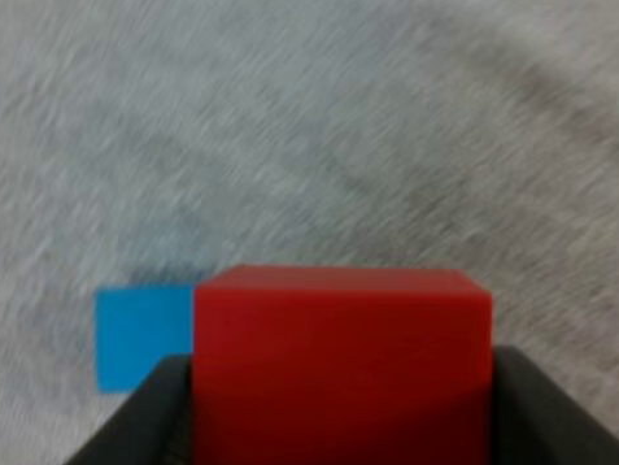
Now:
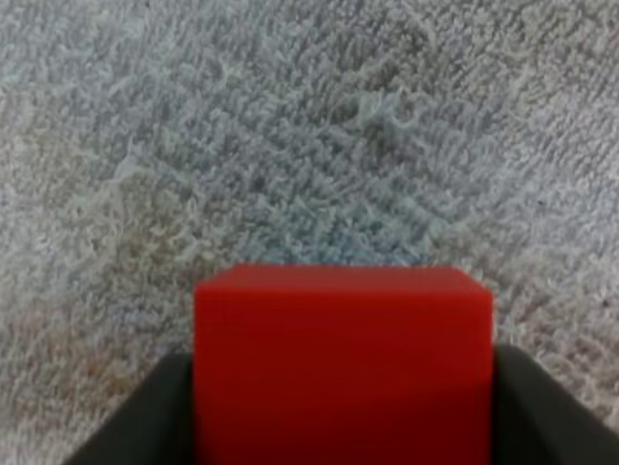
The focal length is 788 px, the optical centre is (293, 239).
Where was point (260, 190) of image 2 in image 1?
[121, 249]
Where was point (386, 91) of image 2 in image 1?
[188, 185]
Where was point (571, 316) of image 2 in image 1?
hidden
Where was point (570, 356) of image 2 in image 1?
hidden
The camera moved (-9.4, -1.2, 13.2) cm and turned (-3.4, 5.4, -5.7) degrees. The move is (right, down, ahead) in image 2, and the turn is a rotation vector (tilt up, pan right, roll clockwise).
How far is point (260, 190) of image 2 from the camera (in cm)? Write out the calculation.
Same point in image 1: (121, 249)
Lens distortion: small
Without the rotation = (121, 249) rotated by (3.4, -5.4, 5.7) degrees = (43, 181)
Shift in x = 43 - 260 = -217 px
Pixels from centre = 43 - 293 = -250 px
Depth = (focal length * move right - pixels from centre * move ahead) / shift = (788 * (-9.4) - (-250) * 13.2) / (-217) = (-7407.2 - (-3300)) / (-217) = -4107.2 / (-217) = 18.9 cm
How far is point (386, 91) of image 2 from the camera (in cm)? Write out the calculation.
Same point in image 1: (188, 185)
Lens distortion: small
Without the rotation = (188, 185) rotated by (3.4, -5.4, 5.7) degrees = (119, 122)
Shift in x = 119 - 386 = -267 px
Pixels from centre = 119 - 293 = -174 px
Depth = (focal length * move right - pixels from centre * move ahead) / shift = (788 * (-9.4) - (-174) * 13.2) / (-267) = (-7407.2 - (-2296.8)) / (-267) = -5110.4 / (-267) = 19.1 cm
